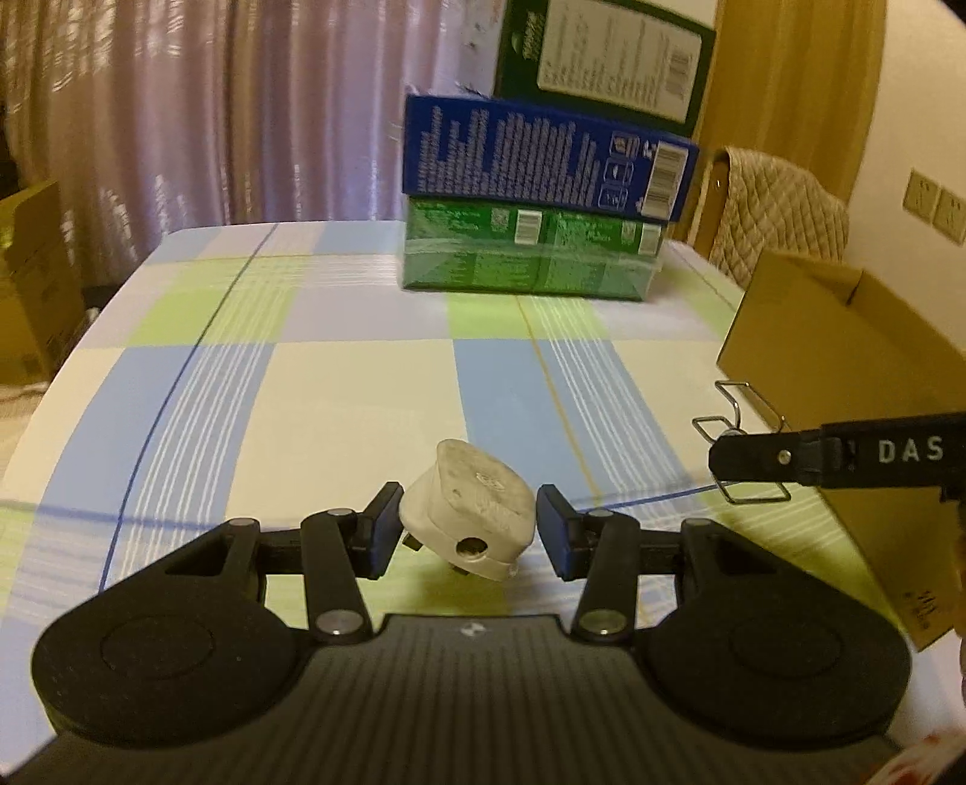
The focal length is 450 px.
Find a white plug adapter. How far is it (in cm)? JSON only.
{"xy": [468, 514], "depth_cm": 12.9}
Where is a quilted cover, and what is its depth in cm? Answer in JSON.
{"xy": [779, 205], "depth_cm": 59.0}
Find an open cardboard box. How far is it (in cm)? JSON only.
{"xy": [846, 375], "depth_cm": 24.4}
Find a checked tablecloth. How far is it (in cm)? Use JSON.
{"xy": [339, 393], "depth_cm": 30.3}
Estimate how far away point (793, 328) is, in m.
0.29
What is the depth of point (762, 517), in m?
0.25
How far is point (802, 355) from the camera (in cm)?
28.6
